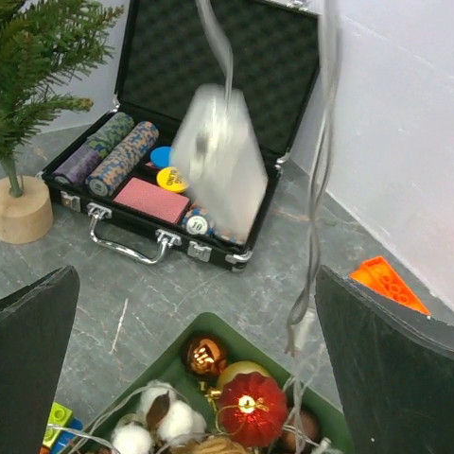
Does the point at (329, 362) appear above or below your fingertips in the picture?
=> The point at (329, 362) appears below the fingertips in the picture.
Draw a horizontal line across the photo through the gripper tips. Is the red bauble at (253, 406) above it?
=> Nope.
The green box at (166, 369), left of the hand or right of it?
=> Left for the green box at (166, 369).
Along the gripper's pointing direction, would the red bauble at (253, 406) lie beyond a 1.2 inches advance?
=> nope
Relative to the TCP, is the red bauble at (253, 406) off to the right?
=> yep
